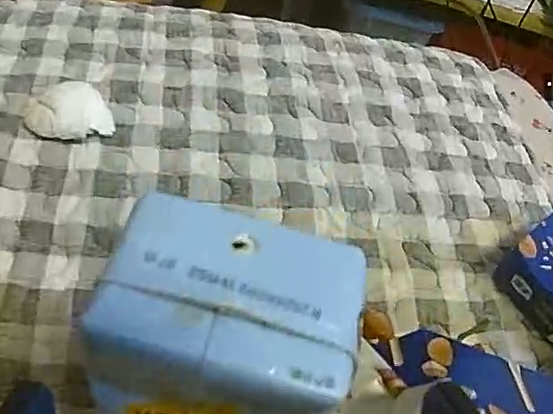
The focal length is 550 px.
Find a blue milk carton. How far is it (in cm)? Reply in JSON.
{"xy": [221, 318], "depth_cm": 9.5}
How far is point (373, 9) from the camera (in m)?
0.777
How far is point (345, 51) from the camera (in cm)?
35.0
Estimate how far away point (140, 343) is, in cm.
9.3
